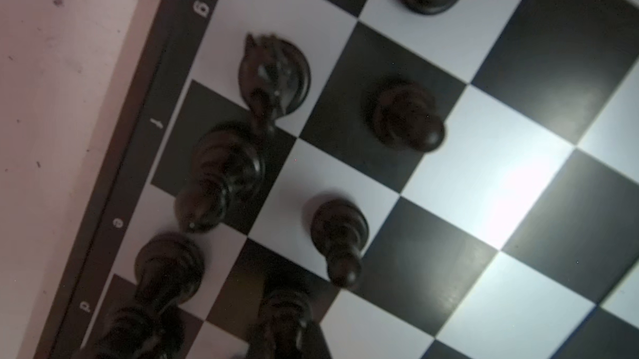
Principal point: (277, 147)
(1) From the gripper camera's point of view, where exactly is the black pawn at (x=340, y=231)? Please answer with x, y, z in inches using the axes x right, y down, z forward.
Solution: (0.6, 0.8, 3.6)
